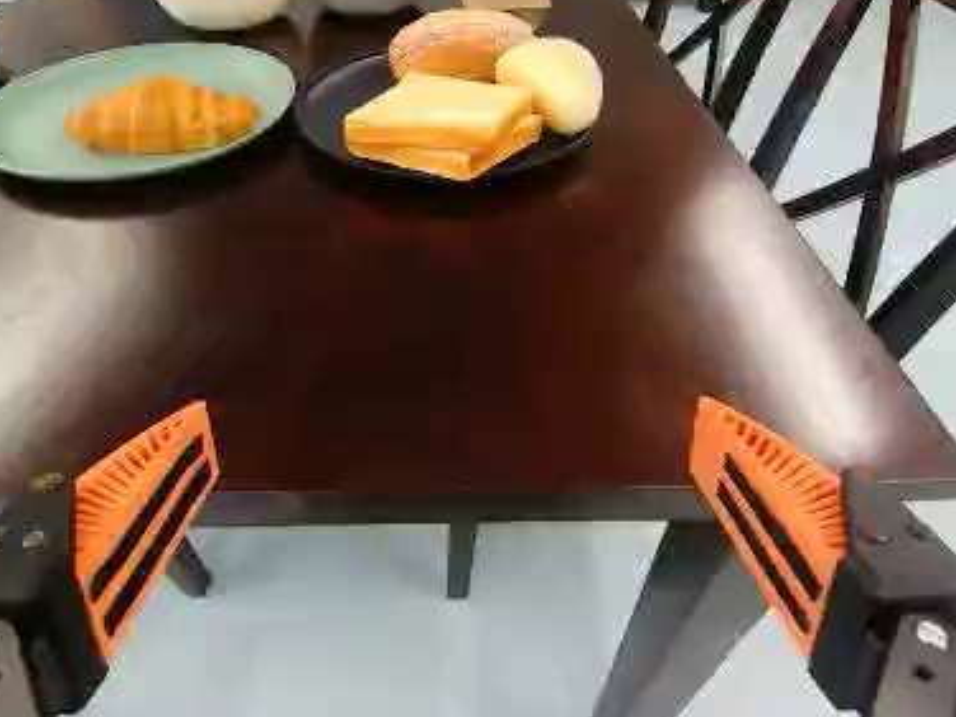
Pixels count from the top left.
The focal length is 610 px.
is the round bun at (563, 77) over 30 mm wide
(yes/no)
Yes
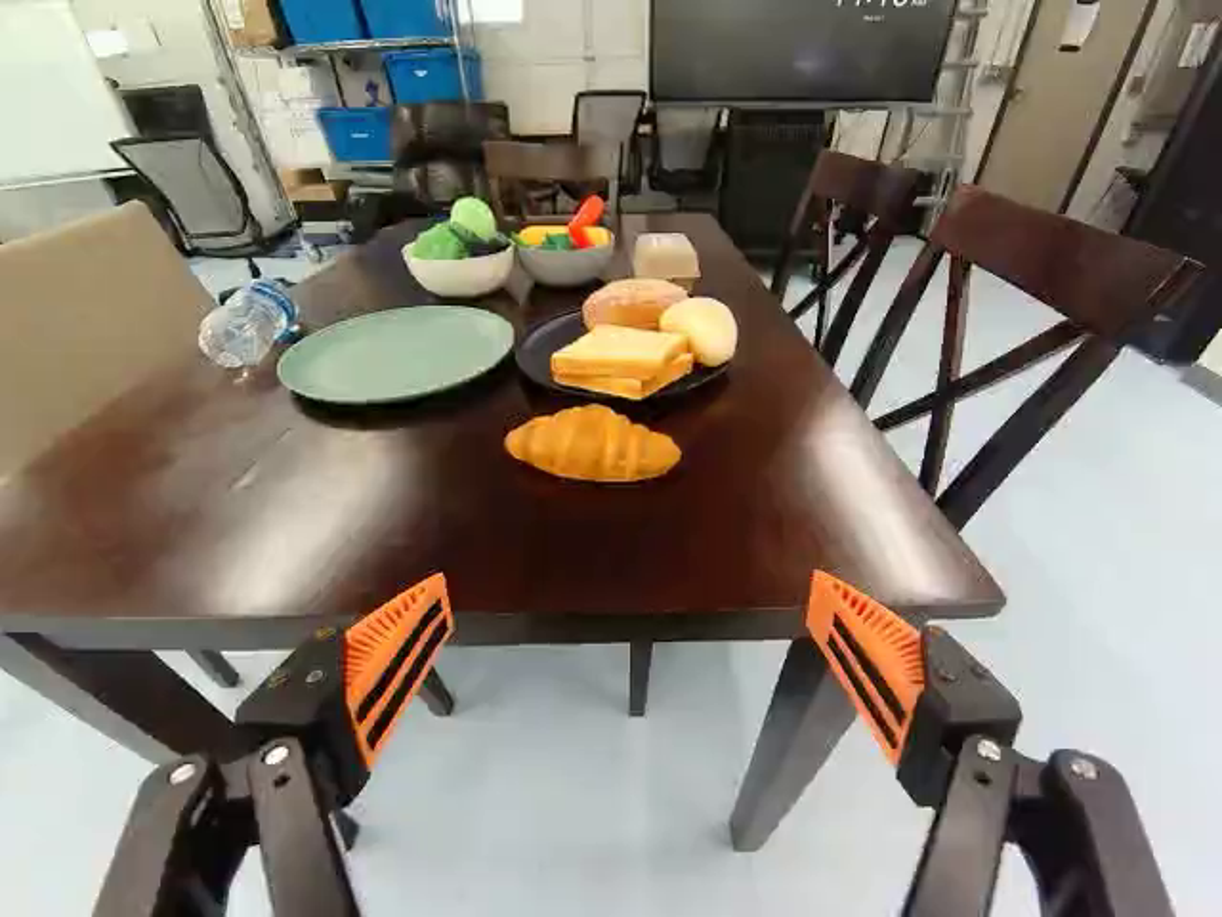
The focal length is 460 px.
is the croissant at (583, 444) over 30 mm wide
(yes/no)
Yes
